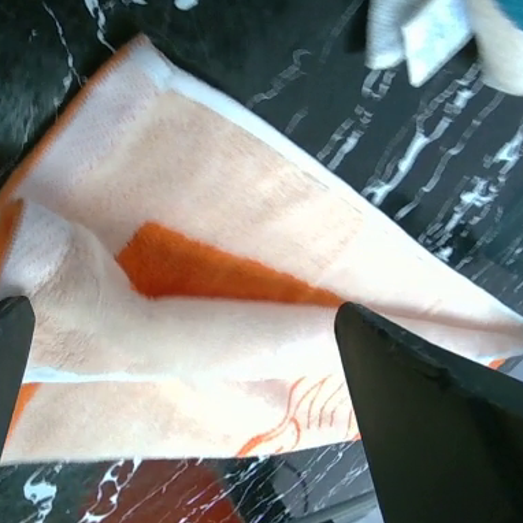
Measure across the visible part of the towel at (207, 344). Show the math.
Physical size ≈ 16.9 cm
Endpoints: (123, 456), (336, 177)
Apparent size = √((336 - 123)² + (456 - 177)²) = 351 px
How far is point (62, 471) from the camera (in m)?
0.28
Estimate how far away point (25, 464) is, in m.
0.26
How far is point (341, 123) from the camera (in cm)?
22.0
